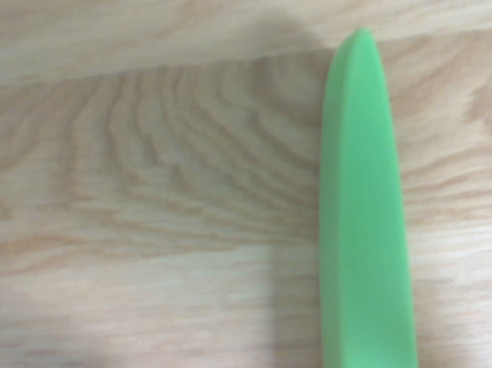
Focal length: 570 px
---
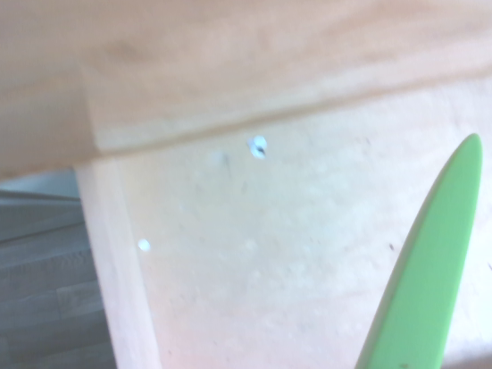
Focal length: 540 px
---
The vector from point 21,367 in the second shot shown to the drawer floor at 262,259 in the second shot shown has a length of 1095 mm.
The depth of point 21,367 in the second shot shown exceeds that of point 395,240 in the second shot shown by 862 mm.
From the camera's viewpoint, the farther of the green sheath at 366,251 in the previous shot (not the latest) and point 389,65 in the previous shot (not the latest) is point 389,65 in the previous shot (not the latest).
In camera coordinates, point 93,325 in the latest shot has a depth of 1308 mm.
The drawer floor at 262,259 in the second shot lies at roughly 435 mm from the camera.
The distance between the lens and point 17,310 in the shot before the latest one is 148 mm.
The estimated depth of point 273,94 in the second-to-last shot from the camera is 152 mm.
